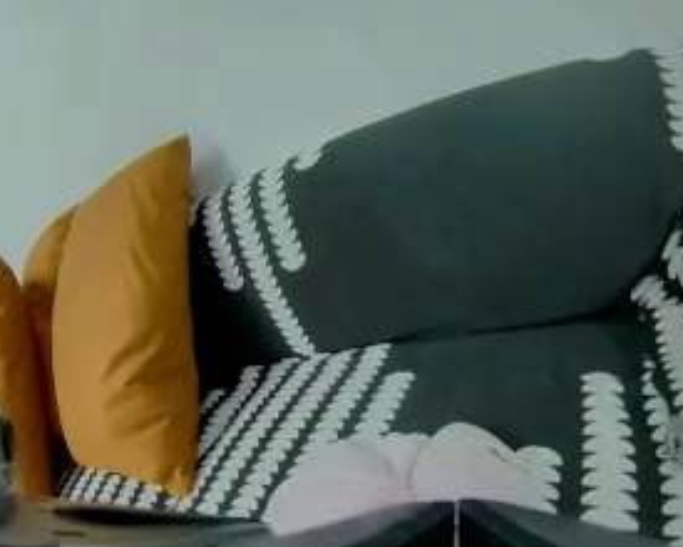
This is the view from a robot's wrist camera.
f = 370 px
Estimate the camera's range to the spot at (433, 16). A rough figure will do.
15 inches
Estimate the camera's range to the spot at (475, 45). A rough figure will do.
15 inches
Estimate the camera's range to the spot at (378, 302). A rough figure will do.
20 inches
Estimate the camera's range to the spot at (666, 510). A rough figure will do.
7 inches
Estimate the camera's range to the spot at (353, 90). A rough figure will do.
19 inches
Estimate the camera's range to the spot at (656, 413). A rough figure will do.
9 inches
